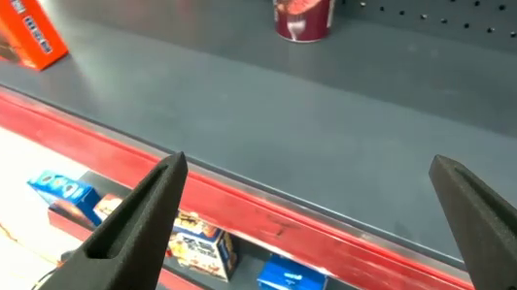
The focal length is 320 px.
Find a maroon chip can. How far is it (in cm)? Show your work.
Position in the image: (303, 15)
Edge pixels: (275, 20), (331, 20)
Size in pixels = 331 − 275 = 56 px
Actual size ≈ 7.0 cm
Distance = focal length × actual size / size in pixels = 320 × 7.0 / 56 = 40.0 cm
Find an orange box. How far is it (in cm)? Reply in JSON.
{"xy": [20, 39], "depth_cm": 31.7}
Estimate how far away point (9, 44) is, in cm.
32.4
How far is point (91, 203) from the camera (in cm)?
64.7
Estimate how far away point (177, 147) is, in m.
0.285
